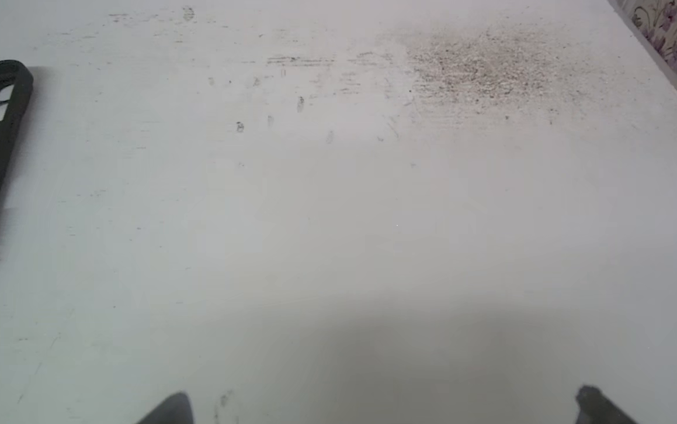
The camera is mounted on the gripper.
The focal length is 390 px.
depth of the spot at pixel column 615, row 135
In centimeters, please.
22.3
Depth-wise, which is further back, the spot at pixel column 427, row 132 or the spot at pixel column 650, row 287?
spot at pixel column 427, row 132
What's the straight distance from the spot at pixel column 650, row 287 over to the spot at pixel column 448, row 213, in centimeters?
9.7
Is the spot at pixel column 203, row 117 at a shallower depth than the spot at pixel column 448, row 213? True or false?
false
